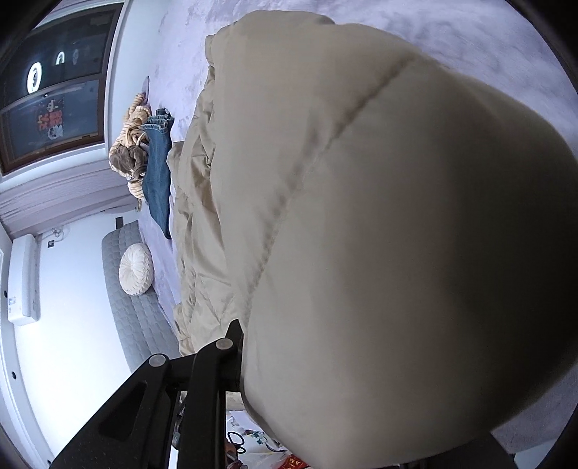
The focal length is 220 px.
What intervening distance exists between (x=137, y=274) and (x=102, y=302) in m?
0.593

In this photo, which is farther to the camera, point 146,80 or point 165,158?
point 146,80

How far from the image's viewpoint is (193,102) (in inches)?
13.12

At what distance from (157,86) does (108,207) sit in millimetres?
1837

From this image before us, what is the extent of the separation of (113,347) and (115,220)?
136.7cm

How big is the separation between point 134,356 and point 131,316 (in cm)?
29.7

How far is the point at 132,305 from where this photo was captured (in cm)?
132.9

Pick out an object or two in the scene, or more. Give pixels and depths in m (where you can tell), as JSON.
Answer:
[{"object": "jacket", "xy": [397, 235]}, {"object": "round white cushion", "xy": [135, 263], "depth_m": 1.297}]

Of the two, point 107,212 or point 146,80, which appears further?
point 107,212

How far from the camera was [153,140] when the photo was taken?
0.610 m

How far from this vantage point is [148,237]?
1372 millimetres

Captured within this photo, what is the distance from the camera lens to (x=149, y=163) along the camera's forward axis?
2.284 feet

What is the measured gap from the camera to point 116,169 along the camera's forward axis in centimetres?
88.0

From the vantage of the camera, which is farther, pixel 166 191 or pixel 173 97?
pixel 166 191

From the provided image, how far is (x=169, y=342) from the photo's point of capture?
1266 mm

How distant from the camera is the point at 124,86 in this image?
106.0cm

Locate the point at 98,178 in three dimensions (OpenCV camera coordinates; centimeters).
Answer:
(-176.4, -65.0, 151.9)

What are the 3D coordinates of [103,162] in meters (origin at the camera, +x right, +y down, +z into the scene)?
(-1.677, -0.785, 1.469)
